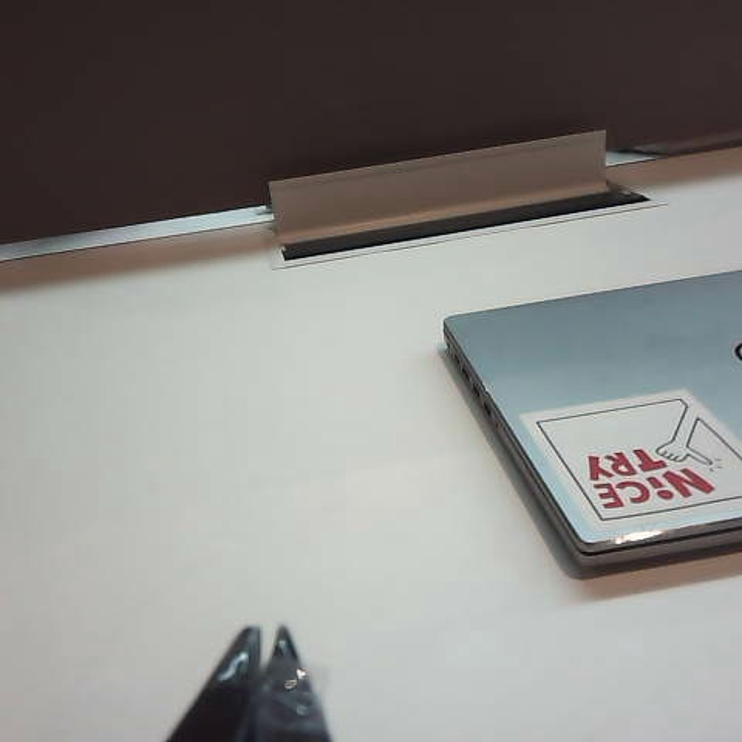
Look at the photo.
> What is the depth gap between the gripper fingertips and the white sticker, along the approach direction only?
About 8.2 inches, forward only.
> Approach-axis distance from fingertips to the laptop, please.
9.7 inches forward.
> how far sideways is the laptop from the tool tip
6.7 inches right to line up with the laptop.
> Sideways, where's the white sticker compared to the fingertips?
Estimate: 6.2 inches right.
